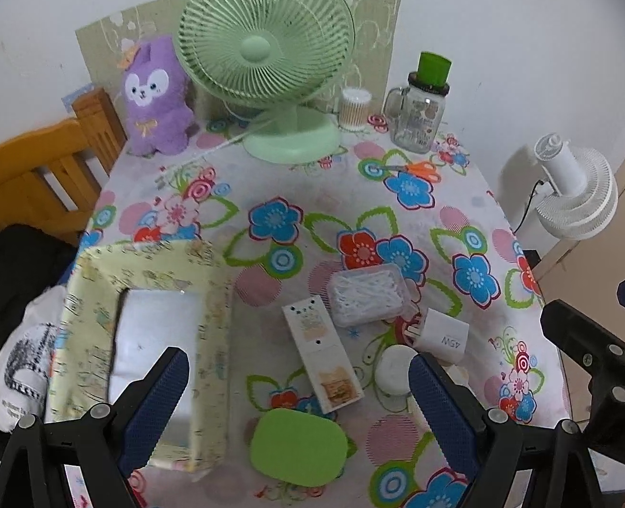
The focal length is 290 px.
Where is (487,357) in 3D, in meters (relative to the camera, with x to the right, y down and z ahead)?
(0.220, 0.125, 0.300)

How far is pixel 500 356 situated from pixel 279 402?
0.277 m

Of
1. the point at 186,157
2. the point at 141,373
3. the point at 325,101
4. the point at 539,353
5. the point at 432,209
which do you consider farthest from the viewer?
the point at 325,101

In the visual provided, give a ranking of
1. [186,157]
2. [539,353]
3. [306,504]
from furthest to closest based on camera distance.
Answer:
[186,157] > [539,353] > [306,504]

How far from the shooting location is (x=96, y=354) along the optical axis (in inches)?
9.32

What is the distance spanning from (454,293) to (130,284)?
40.3cm

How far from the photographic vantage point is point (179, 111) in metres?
0.433

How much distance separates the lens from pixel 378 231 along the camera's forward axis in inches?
15.61

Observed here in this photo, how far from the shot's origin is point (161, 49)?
36.2cm

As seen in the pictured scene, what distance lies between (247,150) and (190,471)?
0.471 m

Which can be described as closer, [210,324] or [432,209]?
[210,324]

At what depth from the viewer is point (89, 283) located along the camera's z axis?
0.243 metres

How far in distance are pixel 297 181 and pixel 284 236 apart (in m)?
0.108

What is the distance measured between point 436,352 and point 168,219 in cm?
39.8

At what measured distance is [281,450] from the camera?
9.13 inches

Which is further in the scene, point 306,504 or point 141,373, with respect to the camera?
point 141,373

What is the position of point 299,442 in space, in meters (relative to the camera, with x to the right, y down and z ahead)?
(-0.010, 0.179, 0.237)

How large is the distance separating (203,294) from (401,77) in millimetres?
560

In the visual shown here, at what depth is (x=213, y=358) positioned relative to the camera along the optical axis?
22.1 centimetres

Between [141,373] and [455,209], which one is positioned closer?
[141,373]

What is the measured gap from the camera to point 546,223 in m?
0.616

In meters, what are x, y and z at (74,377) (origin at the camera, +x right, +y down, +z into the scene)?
(-0.228, 0.116, 0.193)

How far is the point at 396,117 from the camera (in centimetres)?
47.1
